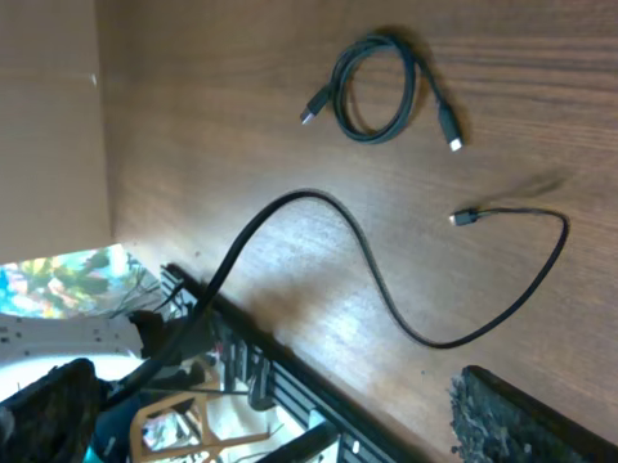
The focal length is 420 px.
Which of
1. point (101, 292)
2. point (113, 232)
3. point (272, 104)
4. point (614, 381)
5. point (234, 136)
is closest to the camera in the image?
point (614, 381)

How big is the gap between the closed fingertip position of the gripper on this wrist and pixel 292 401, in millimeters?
436

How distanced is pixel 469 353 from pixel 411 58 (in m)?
0.234

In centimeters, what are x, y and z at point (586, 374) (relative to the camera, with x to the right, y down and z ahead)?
(17.7, 9.2, 27.7)

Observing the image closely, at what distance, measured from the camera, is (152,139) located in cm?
73.8

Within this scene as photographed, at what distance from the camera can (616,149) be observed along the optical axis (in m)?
0.247

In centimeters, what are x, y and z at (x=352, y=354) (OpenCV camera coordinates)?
(4.4, 12.8, 43.8)

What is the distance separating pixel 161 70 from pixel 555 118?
23.56 inches

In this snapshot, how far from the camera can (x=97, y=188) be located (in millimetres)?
967

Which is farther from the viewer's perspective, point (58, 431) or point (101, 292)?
point (101, 292)

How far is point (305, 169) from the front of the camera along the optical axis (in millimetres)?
446

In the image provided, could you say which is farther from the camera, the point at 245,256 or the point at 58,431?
the point at 245,256

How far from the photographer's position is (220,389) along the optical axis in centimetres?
57.0

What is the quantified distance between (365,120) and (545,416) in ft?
1.087

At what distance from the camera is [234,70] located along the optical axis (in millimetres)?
513

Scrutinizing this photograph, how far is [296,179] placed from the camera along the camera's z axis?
0.459 metres

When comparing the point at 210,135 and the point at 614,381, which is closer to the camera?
the point at 614,381

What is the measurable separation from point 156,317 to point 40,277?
2.388 metres

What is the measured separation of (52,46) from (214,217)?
0.576 meters

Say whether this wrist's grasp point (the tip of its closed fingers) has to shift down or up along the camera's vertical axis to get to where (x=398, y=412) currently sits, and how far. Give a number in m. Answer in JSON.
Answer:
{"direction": "down", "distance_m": 0.137}

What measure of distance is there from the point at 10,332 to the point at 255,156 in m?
0.312

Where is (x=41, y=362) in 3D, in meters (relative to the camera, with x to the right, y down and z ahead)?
(-0.247, 0.121, 0.368)

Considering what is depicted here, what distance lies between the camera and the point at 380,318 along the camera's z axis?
1.314ft

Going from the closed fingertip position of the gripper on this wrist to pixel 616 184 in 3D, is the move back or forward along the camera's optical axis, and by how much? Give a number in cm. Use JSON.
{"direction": "forward", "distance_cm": 15.5}

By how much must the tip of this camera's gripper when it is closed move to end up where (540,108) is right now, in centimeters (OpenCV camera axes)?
(15.2, -11.2, 17.8)

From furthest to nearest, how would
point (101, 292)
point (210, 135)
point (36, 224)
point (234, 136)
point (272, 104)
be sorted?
point (101, 292) > point (36, 224) > point (210, 135) > point (234, 136) > point (272, 104)

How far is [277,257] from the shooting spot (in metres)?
0.509
